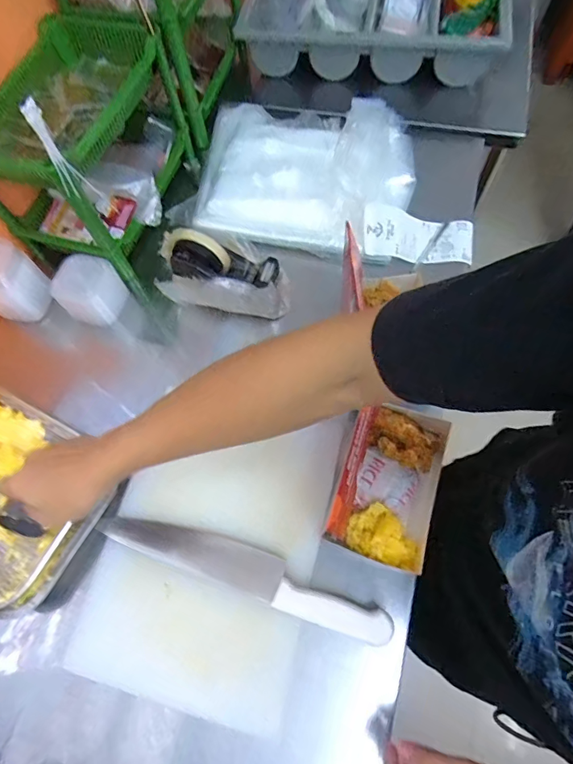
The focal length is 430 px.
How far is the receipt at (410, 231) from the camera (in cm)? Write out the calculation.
Edges: (363, 229), (472, 245)
Actual size parallel to the image plane ≈ 17.5 cm
Size in pixels = sqrt((472 - 363)^2 + (245 - 229)^2) = 110 px
Depth = focal length * actual size / size in pixels = 430 * 17.5 / 110 = 68.4 cm
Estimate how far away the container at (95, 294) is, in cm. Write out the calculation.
Edges: (57, 270), (124, 308)
Actual size parallel to the image plane ≈ 11.6 cm
Size in pixels = sqrt((124 - 57)^2 + (308 - 270)^2) = 77 px
Depth = focal length * actual size / size in pixels = 430 * 11.6 / 77 = 64.8 cm
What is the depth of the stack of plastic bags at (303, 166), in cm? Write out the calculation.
Edges: (202, 176), (415, 176)
Actual size parallel to the image plane ≈ 37.0 cm
Size in pixels = 415 - 202 = 213 px
Depth = focal length * actual size / size in pixels = 430 * 37.0 / 213 = 74.7 cm
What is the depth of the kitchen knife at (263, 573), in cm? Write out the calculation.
Edges: (112, 518), (394, 632)
Actual size parallel to the image plane ≈ 35.0 cm
Size in pixels = sqrt((394 - 112)^2 + (632 - 518)^2) = 304 px
Depth = focal length * actual size / size in pixels = 430 * 35.0 / 304 = 49.5 cm
